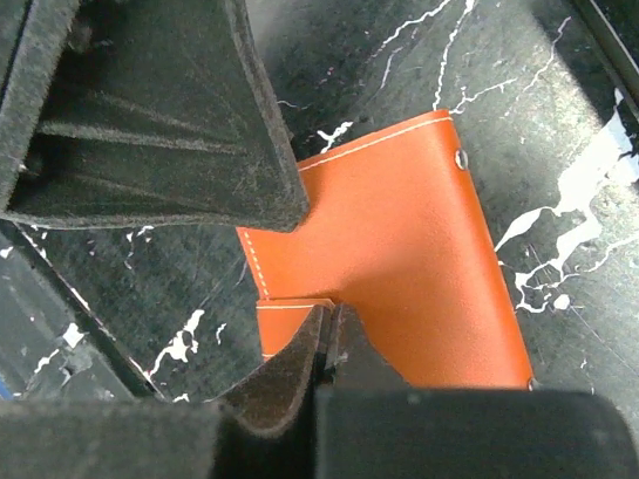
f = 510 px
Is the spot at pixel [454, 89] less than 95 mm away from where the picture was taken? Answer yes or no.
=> No.
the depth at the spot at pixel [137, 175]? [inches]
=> Approximately 4.9 in.
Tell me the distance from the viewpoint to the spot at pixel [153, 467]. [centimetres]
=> The depth is 3.1 cm.
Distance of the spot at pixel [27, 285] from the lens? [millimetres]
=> That's 249 mm.
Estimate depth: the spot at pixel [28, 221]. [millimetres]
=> 107 mm from the camera.
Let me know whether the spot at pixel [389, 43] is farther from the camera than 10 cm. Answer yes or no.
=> Yes.
